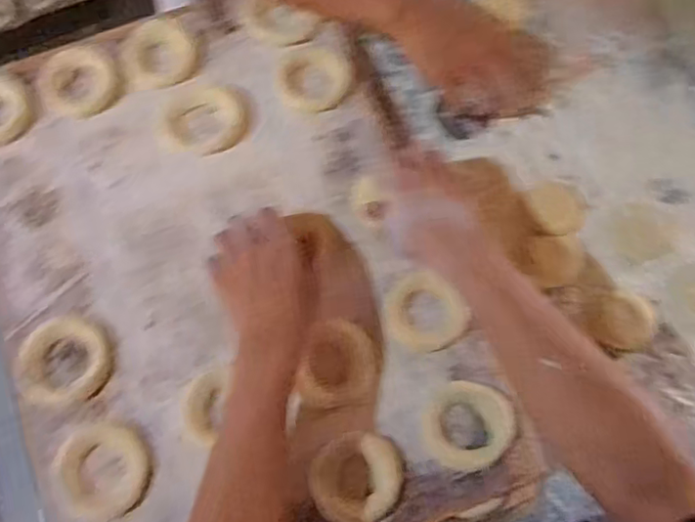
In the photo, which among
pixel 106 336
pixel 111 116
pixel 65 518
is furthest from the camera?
pixel 111 116

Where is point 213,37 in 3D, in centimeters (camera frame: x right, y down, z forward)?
(-15.1, -25.2, 68.2)

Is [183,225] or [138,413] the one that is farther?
[183,225]

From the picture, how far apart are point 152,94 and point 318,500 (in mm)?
450

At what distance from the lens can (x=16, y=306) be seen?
598 millimetres

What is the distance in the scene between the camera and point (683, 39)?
0.73m

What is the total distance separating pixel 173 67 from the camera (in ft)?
2.18

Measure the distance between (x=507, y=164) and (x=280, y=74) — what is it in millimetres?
267

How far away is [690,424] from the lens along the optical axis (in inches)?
23.02

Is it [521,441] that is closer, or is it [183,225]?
[521,441]

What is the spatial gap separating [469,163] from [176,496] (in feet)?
1.50

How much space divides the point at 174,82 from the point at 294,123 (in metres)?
0.14

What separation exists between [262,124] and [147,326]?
9.57 inches

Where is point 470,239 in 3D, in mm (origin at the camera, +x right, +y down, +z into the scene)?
(106, -19, 518)

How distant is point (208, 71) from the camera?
0.67m

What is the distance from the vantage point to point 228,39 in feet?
2.24

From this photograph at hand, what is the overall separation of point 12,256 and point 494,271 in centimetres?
47.1

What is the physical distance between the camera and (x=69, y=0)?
1.55 meters

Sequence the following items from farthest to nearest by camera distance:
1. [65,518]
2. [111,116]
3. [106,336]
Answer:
[111,116] → [106,336] → [65,518]

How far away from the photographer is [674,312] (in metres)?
0.62

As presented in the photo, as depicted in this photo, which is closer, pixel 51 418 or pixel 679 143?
pixel 51 418

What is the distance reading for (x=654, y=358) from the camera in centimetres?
59.6

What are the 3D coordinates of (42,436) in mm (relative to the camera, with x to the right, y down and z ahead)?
(-276, 159, 549)
